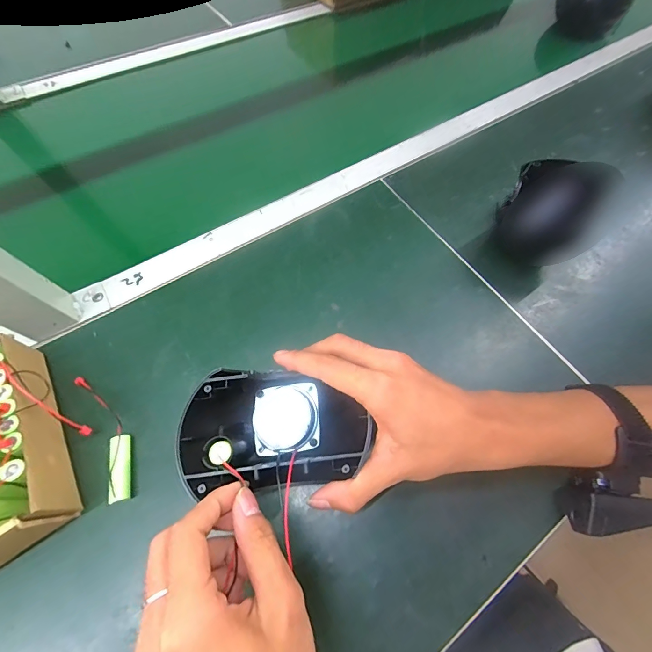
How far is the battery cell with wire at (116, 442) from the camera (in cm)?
29.3
